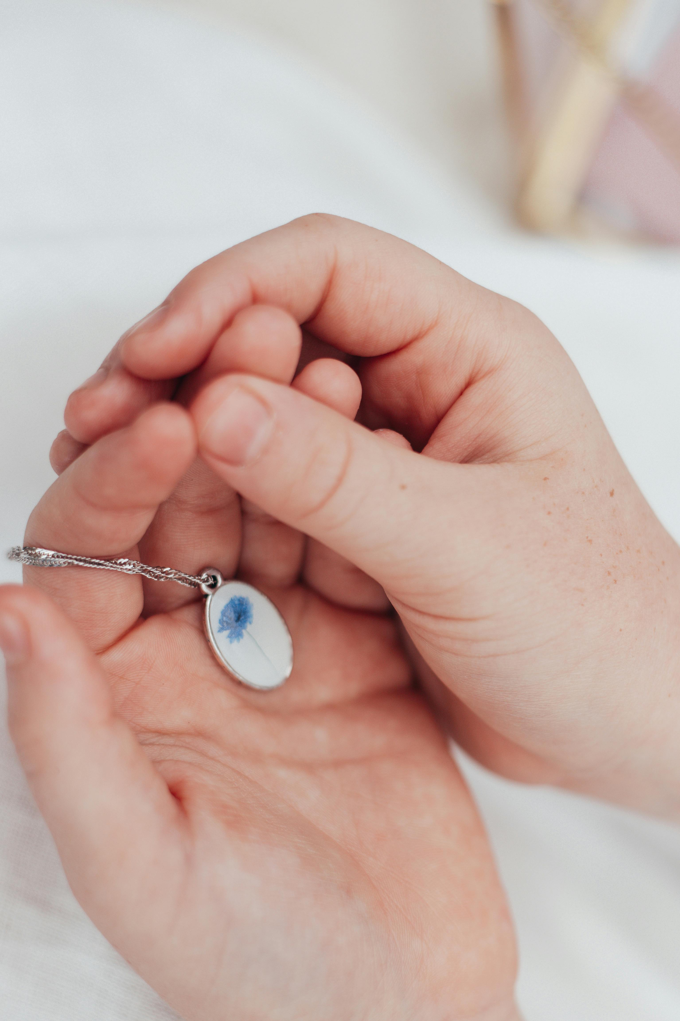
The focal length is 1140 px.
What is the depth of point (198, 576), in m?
0.216
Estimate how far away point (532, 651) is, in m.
0.200
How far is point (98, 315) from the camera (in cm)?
24.9
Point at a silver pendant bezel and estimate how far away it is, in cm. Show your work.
Location: (214, 644)
Endpoints: (205, 569), (273, 690)
Size in the image = √((273 − 205)² + (690 − 569)²) = 139 px
True size ≈ 2.6 cm
Distance from the camera = focal length × true size / size in the image = 1140 × 2.6 / 139 = 21.3 cm
